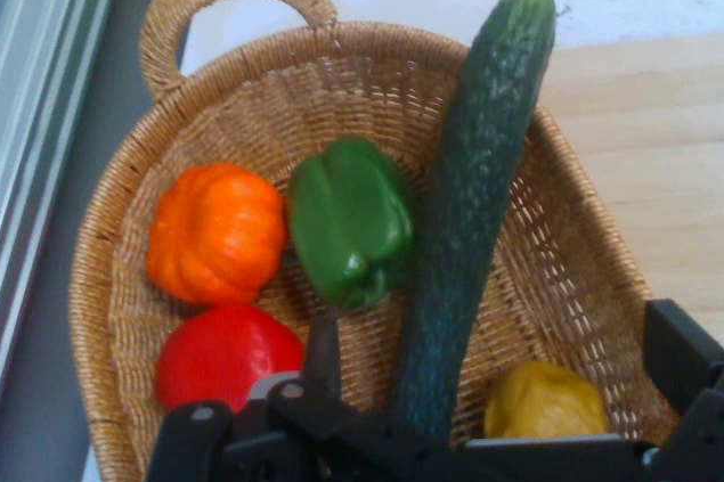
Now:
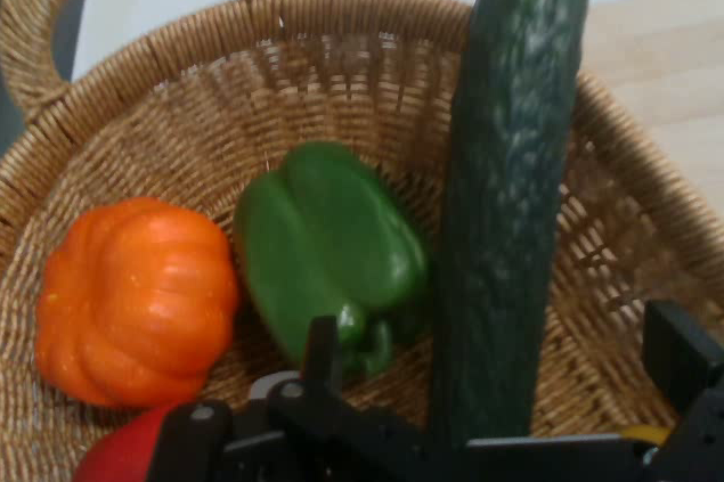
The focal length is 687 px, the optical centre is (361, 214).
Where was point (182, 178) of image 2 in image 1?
[257, 150]
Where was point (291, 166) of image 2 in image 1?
[331, 153]
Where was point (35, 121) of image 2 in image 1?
[160, 101]
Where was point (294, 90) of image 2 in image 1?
[344, 93]
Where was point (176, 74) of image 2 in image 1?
[259, 75]
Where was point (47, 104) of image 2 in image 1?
[169, 90]
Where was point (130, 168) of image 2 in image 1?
[221, 139]
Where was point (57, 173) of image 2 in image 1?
[171, 138]
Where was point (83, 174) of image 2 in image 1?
[188, 141]
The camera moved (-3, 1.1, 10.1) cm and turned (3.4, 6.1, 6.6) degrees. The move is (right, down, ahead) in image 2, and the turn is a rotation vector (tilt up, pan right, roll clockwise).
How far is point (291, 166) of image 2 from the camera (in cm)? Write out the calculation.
In image 1: (331, 153)
Lens distortion: small
Corrected for the turn = (331, 153) rotated by (-3.4, -6.1, -6.6) degrees = (253, 202)
Parallax in x = 253 - 291 = -38 px
Pixels from centre = 253 - 361 = -108 px
Depth = (focal length * move right - pixels from centre * move ahead) / parallax = (687 * (-3) - (-108) * 10.1) / (-38) = (-2061 - (-1090.8)) / (-38) = -970.2 / (-38) = 25.5 cm
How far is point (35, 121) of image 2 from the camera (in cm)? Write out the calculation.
In image 1: (160, 101)
Lens distortion: small
Corrected for the turn = (160, 101) rotated by (-3.4, -6.1, -6.6) degrees = (70, 168)
Parallax in y = 168 - 121 = 47 px
Pixels from centre = 168 - 214 = -46 px
Depth = (focal length * move down - pixels from centre * move ahead) / parallax = (687 * 1.1 - (-46) * 10.1) / 47 = (755.7 - (-464.6)) / 47 = 1220.3 / 47 = 26.0 cm
